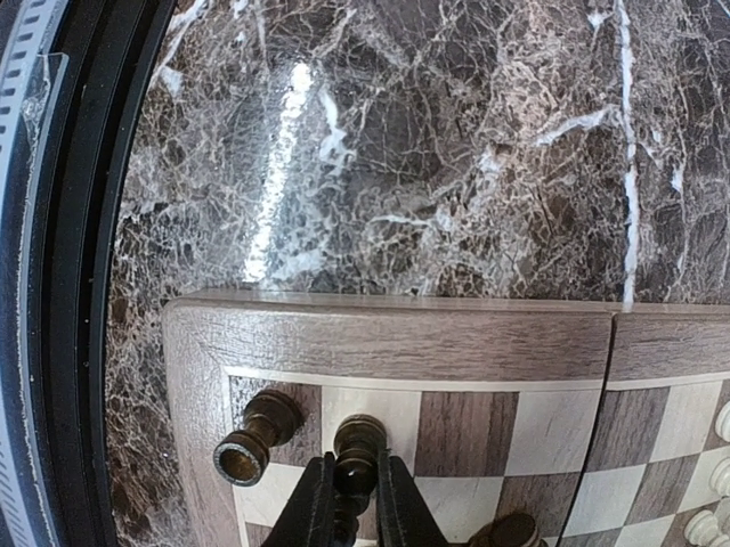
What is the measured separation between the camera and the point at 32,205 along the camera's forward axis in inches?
5.70

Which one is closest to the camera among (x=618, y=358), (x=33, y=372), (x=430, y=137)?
(x=618, y=358)

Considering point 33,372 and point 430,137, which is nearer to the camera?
point 430,137

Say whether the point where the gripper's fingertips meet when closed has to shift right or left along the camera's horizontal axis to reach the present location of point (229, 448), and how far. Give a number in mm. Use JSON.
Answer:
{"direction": "left", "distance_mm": 30}

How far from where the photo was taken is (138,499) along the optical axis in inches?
6.23

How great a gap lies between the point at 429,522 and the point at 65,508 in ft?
0.81

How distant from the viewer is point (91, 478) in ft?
0.53

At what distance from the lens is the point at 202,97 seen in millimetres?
133

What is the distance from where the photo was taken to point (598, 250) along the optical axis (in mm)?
122

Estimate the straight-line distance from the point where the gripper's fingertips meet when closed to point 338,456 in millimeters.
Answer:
7

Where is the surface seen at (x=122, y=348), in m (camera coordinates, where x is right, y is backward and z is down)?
(-0.101, -0.148, 0.032)

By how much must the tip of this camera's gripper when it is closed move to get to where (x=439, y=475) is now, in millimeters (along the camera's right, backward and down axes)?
(27, -17, 12)

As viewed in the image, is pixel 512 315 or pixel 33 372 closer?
pixel 512 315

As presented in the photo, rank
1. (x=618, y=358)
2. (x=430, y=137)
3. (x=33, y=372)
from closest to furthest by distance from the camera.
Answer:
(x=618, y=358) → (x=430, y=137) → (x=33, y=372)

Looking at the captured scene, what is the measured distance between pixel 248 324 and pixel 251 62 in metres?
0.10

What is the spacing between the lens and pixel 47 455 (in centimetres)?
16.4

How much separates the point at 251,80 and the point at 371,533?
5.68 inches

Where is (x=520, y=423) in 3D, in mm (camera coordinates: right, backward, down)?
(51, -106, 45)

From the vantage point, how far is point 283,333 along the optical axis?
11.2cm

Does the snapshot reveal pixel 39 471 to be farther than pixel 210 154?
Yes

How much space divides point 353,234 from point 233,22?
0.10 meters

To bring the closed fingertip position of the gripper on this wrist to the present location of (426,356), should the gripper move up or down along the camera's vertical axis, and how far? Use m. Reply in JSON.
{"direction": "up", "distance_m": 0.029}

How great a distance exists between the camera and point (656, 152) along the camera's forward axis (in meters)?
0.12

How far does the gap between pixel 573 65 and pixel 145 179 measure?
0.563ft

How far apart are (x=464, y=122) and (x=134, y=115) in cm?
13.1

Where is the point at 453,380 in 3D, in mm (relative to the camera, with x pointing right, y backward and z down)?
(28, -107, 30)

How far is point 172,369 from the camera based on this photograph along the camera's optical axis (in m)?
0.12
